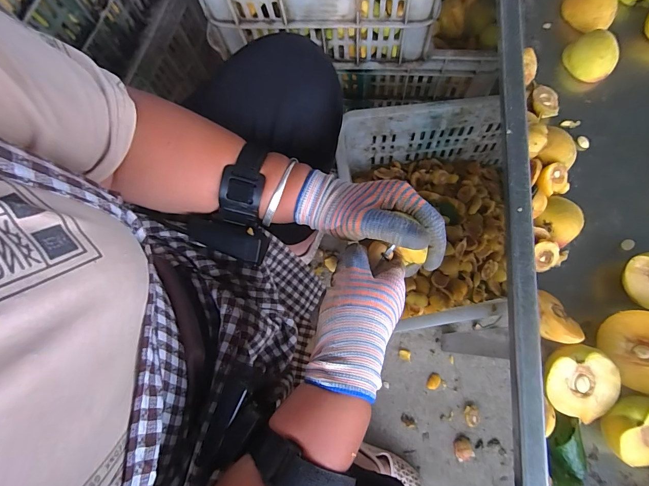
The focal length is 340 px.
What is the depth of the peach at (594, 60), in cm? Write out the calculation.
Opposite edges: (561, 56), (619, 56)
Real size: about 7.2 cm
Size in pixels = 619 - 561 = 58 px
Distance from the camera = focal length * real size / size in pixels = 340 * 7.2 / 58 = 42.2 cm
